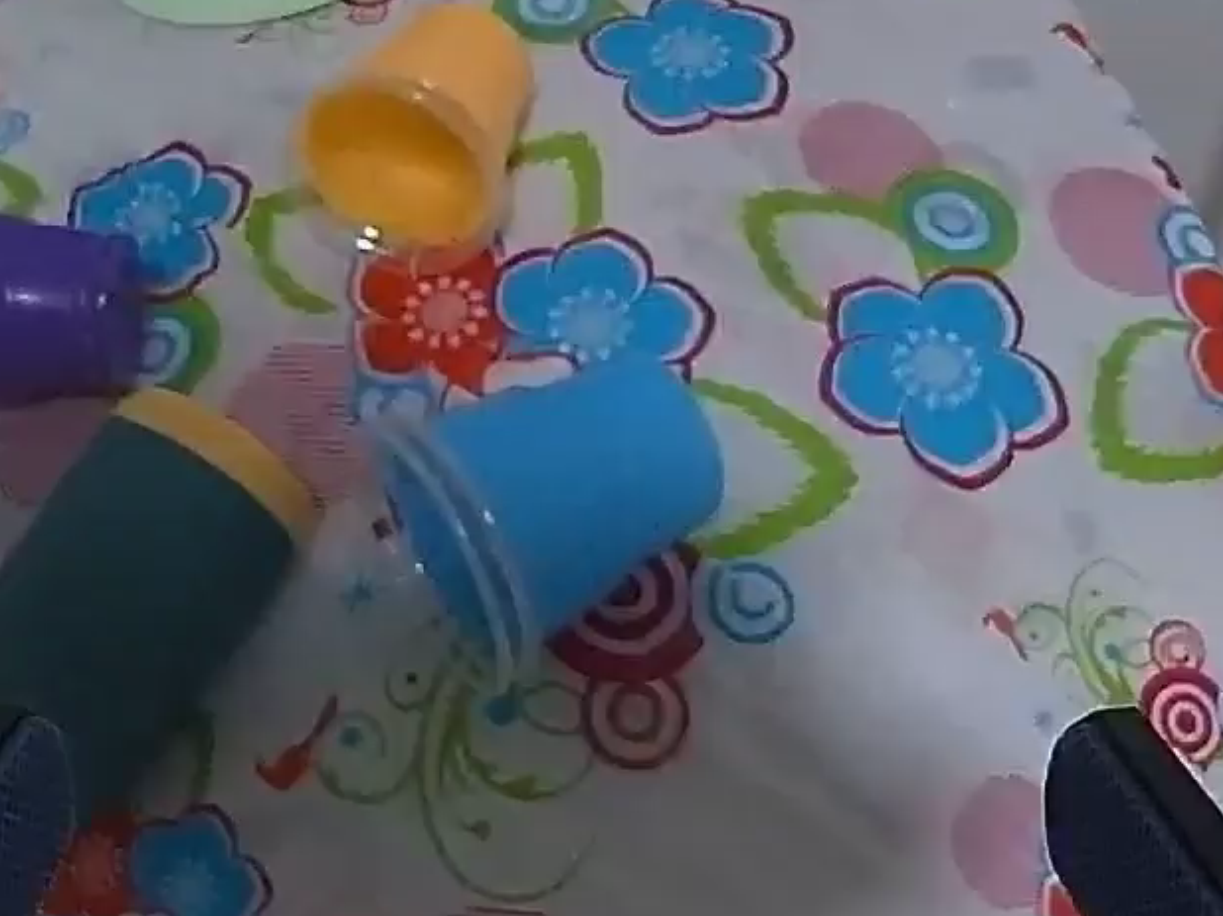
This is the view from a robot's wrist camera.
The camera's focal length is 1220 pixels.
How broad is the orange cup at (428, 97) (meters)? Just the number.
0.068

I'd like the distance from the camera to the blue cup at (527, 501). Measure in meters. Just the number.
0.290

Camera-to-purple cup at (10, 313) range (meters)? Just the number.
0.358

